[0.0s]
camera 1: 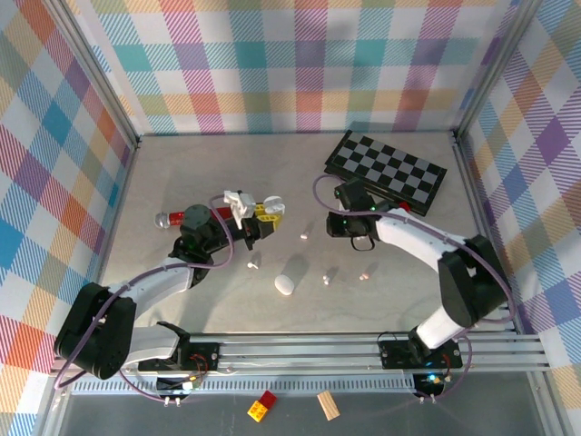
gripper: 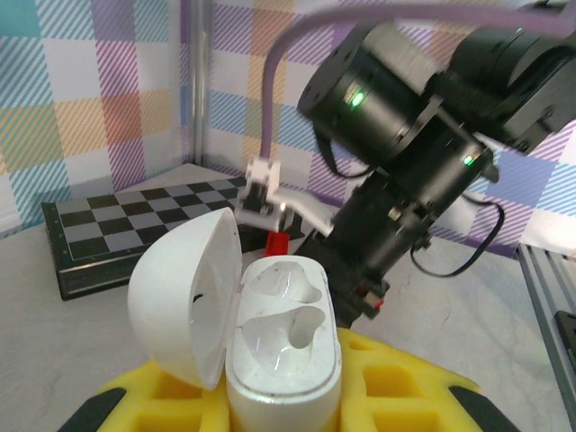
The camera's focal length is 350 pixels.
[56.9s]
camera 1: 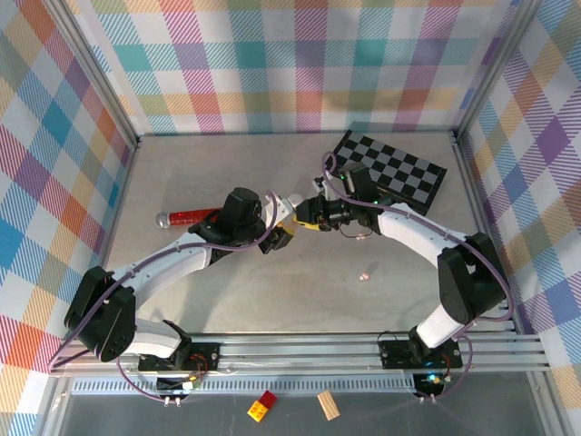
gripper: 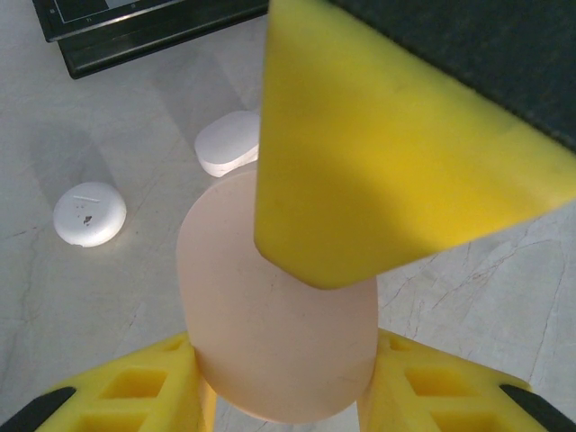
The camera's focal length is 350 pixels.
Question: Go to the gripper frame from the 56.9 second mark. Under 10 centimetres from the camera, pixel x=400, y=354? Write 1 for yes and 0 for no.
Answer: 1

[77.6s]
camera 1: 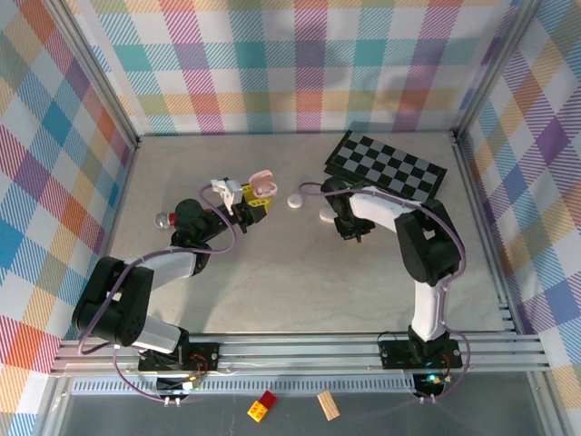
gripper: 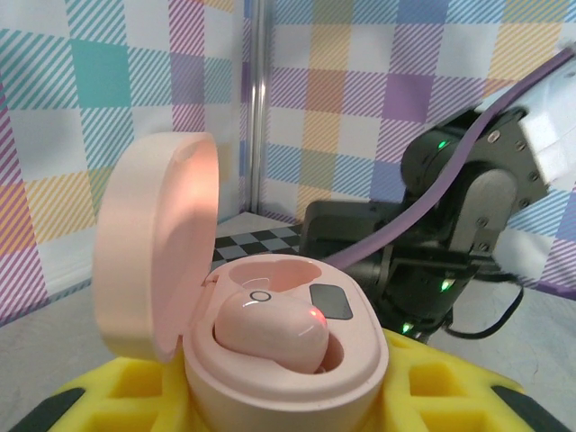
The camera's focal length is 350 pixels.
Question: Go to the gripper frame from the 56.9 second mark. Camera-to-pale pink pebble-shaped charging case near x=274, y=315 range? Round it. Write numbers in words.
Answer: seven centimetres

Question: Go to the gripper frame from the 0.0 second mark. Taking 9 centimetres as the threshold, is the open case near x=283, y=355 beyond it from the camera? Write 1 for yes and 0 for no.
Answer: 0

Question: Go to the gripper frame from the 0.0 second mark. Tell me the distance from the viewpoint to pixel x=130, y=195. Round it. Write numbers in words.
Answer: fifty-six centimetres

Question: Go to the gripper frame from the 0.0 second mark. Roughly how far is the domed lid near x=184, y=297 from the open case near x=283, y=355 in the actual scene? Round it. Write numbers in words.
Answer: two centimetres

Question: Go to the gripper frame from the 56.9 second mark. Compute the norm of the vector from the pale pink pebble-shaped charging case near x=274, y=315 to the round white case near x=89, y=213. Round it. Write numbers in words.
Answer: twenty-two centimetres

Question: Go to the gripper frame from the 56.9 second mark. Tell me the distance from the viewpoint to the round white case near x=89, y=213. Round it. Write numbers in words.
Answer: twenty-five centimetres

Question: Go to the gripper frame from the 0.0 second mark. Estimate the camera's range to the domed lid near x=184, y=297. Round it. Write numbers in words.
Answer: five centimetres

